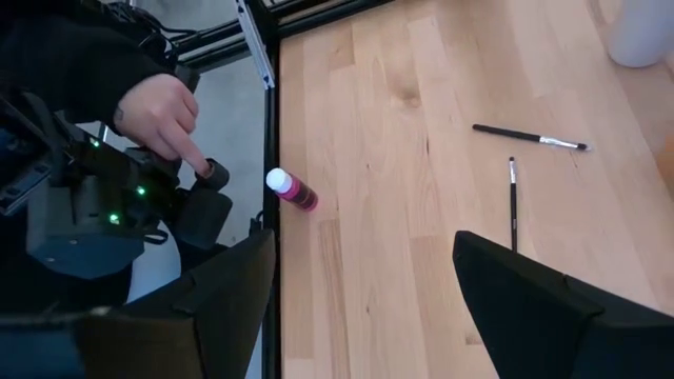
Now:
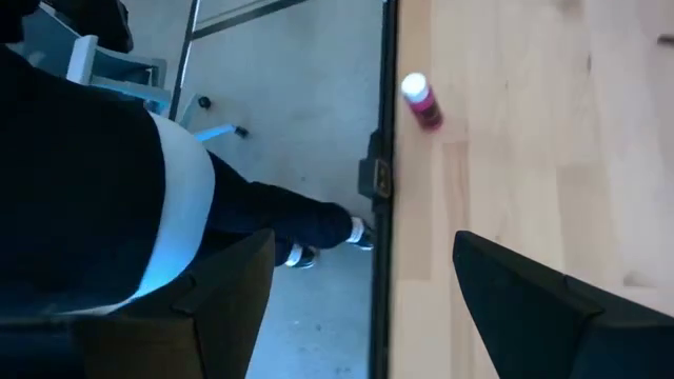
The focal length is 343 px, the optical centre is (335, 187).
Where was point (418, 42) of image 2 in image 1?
[295, 127]
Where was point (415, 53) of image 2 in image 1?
[293, 138]
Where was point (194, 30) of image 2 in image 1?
hidden
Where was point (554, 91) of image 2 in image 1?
[404, 170]
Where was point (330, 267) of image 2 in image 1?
hidden
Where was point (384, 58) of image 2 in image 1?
[267, 142]
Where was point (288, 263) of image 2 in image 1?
hidden
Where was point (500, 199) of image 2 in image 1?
[368, 272]
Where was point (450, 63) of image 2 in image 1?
[322, 147]
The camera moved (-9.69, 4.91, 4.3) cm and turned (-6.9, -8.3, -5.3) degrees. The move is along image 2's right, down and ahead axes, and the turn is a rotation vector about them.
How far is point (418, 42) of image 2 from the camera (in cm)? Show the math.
Same point in image 1: (295, 127)
Lens distortion: small
Corrected for the turn = (295, 127) rotated by (6.9, 8.3, 5.3) degrees = (352, 82)
Shift in x = 352 - 418 = -66 px
Pixels from centre = 352 - 335 = 17 px
Depth = (focal length · move right - pixels from centre · move ahead) / shift = (343 · (-9.69) - 17 · 4.3) / (-66) = (-3323.67 - 73.1) / (-66) = -3396.77 / (-66) = 51.5 cm
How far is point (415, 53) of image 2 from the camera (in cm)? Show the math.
Same point in image 1: (293, 138)
Lens distortion: small
Corrected for the turn = (293, 138) rotated by (6.9, 8.3, 5.3) degrees = (349, 94)
Shift in x = 349 - 415 = -66 px
Pixels from centre = 349 - 335 = 14 px
Depth = (focal length · move right - pixels from centre · move ahead) / shift = (343 · (-9.69) - 14 · 4.3) / (-66) = (-3323.67 - 60.2) / (-66) = -3383.87 / (-66) = 51.3 cm
